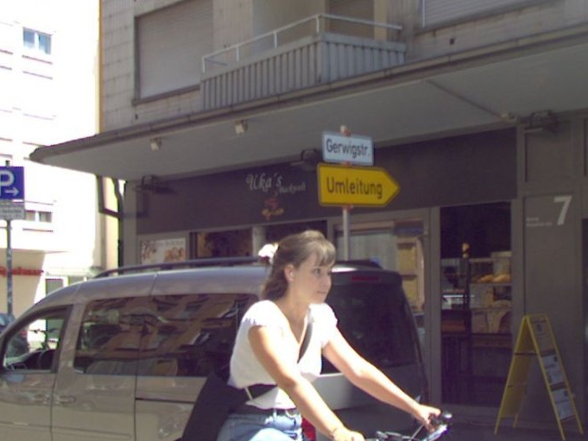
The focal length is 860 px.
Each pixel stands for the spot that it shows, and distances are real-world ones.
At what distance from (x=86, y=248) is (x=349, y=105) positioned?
69.3ft

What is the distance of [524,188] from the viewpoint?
9.77m

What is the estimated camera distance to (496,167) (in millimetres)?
9971

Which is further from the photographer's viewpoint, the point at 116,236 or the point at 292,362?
the point at 116,236

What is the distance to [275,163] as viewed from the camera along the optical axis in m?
12.1

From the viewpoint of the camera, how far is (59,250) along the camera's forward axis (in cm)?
2829

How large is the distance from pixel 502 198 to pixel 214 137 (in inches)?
144

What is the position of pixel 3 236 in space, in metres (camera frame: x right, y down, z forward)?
(-9.15, 0.48, 26.71)

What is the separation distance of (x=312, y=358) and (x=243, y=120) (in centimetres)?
719

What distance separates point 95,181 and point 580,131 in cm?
2593

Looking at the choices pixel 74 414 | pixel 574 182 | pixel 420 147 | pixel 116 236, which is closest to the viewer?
pixel 74 414

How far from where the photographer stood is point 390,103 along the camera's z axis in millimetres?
9486

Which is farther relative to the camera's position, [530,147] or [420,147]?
[530,147]

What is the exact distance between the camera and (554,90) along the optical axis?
8967 millimetres

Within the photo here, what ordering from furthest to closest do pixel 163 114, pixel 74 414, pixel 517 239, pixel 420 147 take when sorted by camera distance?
pixel 517 239, pixel 163 114, pixel 420 147, pixel 74 414

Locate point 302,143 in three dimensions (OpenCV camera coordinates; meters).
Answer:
(0.10, -0.96, 11.34)

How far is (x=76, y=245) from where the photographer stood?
28848 mm

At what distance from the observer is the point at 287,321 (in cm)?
331

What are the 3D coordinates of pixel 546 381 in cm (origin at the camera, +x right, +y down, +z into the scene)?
(260, 162, 888)

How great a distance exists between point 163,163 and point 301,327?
974 cm

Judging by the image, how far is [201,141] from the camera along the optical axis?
1126cm

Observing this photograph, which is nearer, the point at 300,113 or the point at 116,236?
the point at 300,113

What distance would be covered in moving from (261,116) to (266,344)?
6703 millimetres
